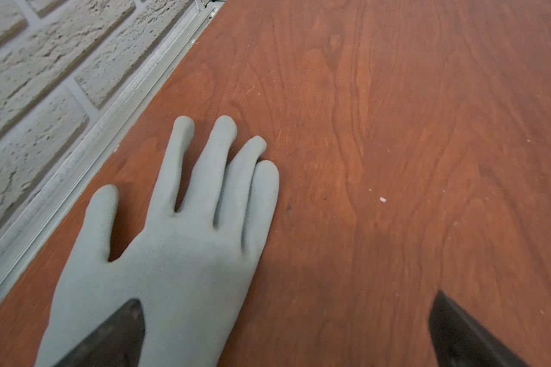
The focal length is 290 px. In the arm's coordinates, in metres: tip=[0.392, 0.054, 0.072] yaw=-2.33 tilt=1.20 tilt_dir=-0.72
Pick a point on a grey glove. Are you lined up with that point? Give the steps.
Grey glove: pixel (174, 256)
Where the gripper would land if lowered vertically: (296, 347)
Offset right in the image ≈ -0.063 m
Offset up in the image ≈ 0.036 m
Image right, in the arm's axes = (cos(yaw), sin(yaw)) = (cos(-2.33), sin(-2.33)) = (-0.688, -0.725)
Image up, in the arm's axes = (-sin(yaw), cos(yaw)) = (0.725, -0.688)
Move = offset right × image right + offset up × image up = -0.063 × (-0.688, -0.725) + 0.036 × (0.725, -0.688) = (0.069, 0.021) m
Goal = tip + move = (0.392, 0.054) + (0.069, 0.021) = (0.461, 0.075) m
Length of the move = √(0.069² + 0.021²) = 0.072 m
Lined up (within 0.02 m)? 0.072 ≥ 0.02, so no
